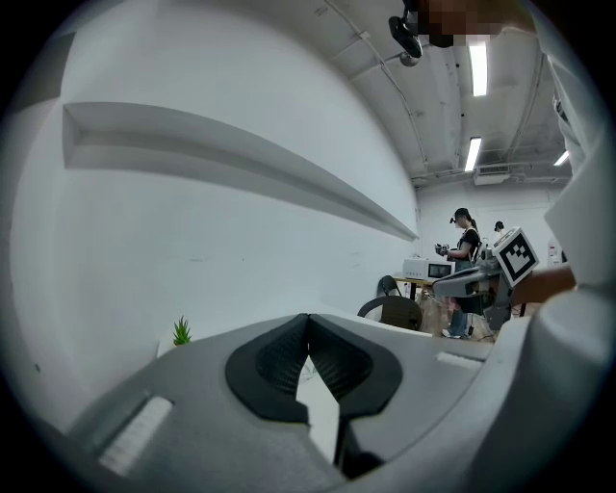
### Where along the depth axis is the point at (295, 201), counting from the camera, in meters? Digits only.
0.754

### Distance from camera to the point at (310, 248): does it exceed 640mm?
yes

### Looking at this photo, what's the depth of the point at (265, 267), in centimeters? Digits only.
62.8

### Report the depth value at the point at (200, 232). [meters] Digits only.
0.453

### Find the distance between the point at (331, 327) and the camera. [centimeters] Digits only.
8.7

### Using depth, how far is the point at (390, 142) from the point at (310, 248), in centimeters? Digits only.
249.0

